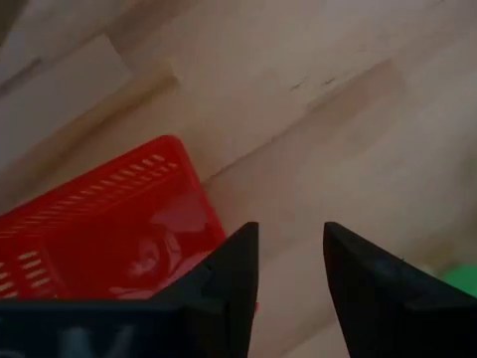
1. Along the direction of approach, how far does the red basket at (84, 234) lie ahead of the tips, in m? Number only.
0.114
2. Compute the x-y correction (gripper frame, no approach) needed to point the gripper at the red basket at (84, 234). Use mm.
left 145 / down 63
